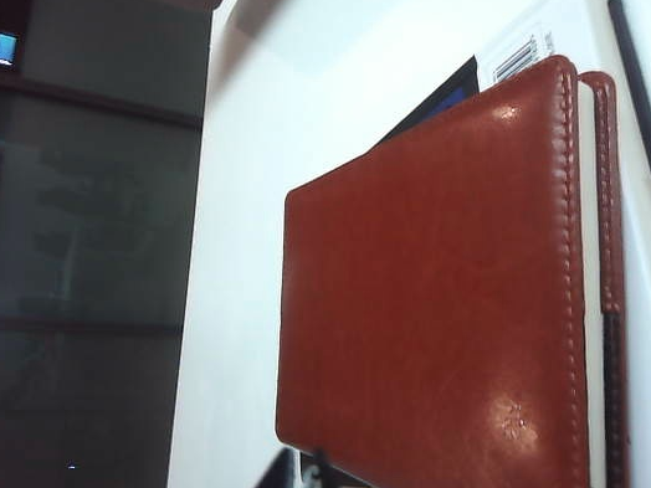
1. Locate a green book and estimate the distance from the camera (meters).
This photo doesn't show any green book.
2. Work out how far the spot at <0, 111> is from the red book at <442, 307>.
3.13 m.
